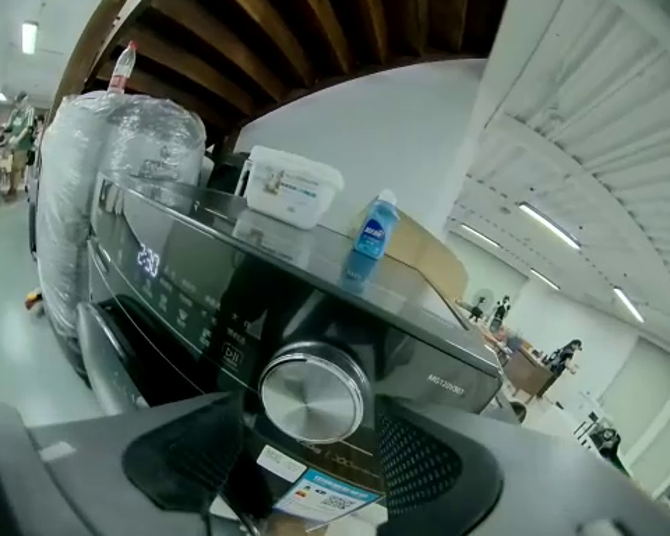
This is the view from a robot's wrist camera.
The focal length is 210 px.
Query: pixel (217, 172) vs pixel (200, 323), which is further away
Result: Pixel (217, 172).
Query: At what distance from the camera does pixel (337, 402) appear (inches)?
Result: 3.8 inches.
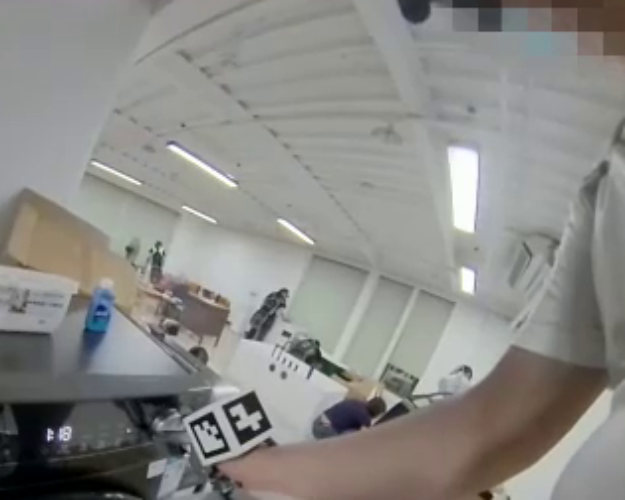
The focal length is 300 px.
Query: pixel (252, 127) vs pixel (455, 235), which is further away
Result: Pixel (455, 235).
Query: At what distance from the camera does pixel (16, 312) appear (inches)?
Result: 12.5 inches.
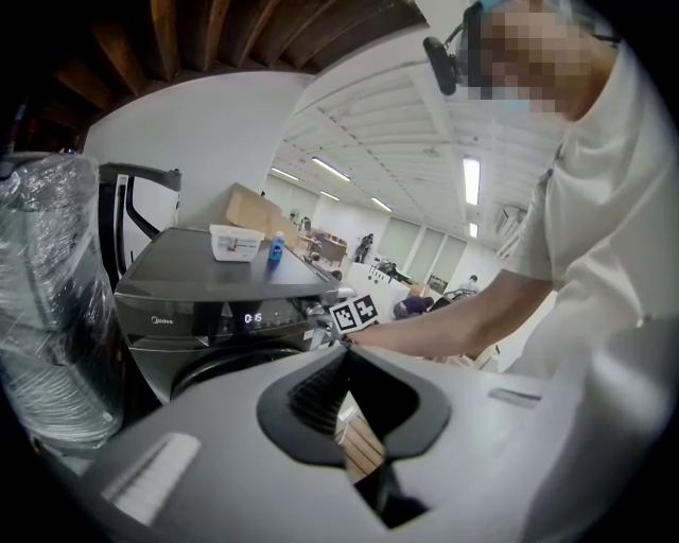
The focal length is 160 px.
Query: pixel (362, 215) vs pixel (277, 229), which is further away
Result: Pixel (362, 215).
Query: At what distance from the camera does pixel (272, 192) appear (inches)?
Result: 216.7 inches.
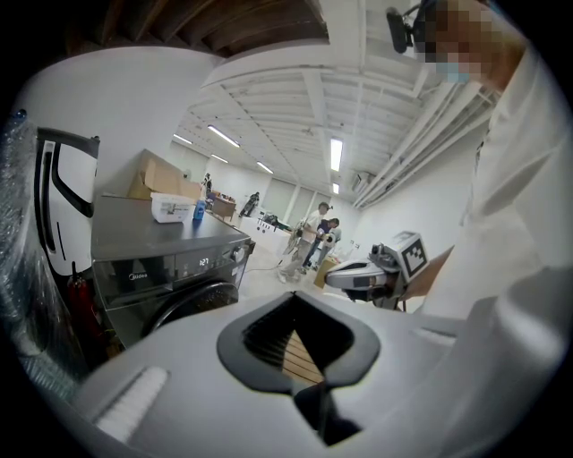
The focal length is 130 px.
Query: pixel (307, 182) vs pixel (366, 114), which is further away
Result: Pixel (307, 182).
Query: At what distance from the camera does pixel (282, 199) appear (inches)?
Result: 197.5 inches.
